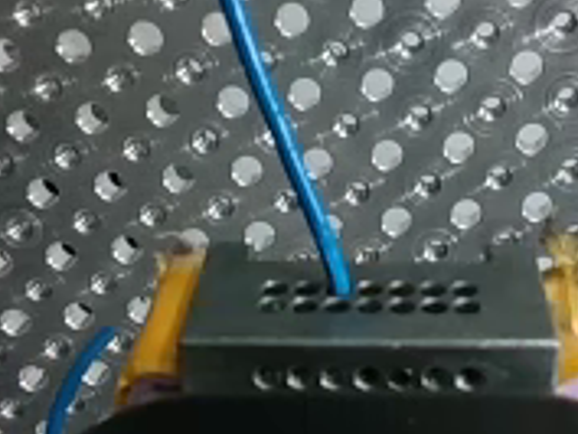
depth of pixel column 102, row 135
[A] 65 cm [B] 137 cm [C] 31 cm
C
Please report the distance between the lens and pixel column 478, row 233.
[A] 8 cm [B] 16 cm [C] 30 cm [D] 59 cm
C
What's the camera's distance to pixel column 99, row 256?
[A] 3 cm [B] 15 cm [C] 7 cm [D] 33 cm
D
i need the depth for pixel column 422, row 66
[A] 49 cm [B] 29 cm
B
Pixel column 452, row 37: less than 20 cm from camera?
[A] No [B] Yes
A
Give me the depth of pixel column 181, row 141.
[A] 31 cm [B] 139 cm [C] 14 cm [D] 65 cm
A
